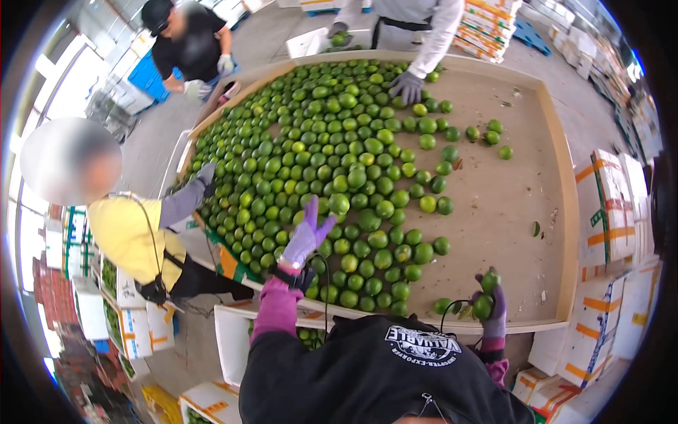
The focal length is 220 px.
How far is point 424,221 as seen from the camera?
626 mm

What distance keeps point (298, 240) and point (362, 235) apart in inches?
10.33

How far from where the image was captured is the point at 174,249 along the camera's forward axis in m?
0.68

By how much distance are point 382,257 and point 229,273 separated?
513 mm

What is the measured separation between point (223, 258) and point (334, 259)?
0.41m

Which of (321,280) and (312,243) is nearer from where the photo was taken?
(312,243)

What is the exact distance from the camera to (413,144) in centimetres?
71.7

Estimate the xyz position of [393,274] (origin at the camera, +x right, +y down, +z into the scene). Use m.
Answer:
(0.155, 0.193, 0.574)

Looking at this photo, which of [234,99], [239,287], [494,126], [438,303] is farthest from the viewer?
[239,287]

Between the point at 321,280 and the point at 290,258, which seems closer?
the point at 290,258

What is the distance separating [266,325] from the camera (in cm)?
35.2

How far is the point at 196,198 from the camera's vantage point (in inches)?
26.75

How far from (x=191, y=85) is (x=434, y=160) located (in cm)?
117.8

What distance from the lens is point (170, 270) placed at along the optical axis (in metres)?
0.58

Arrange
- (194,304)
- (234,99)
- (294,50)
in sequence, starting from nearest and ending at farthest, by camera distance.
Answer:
(234,99) → (194,304) → (294,50)

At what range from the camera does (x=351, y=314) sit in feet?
1.71

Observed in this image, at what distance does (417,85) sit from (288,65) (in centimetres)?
65.6

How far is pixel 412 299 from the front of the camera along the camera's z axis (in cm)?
57.7

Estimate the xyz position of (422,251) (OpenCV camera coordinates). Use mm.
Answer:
(231, 127, 558)

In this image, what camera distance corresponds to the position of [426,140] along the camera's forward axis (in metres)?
0.65

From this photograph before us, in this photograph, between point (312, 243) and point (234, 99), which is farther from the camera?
point (234, 99)

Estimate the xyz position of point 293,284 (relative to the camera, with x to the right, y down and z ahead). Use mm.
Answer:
(-91, 159, 411)

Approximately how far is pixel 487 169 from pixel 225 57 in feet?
4.52
